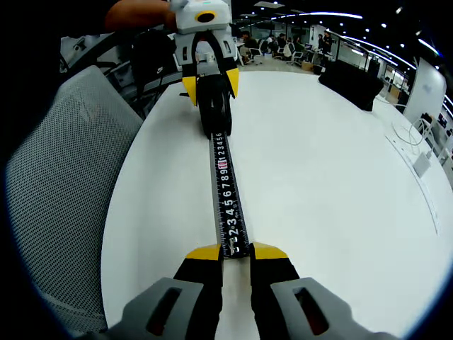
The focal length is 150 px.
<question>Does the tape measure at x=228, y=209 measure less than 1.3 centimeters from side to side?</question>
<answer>No</answer>
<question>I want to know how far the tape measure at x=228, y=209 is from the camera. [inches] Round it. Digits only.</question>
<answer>5</answer>
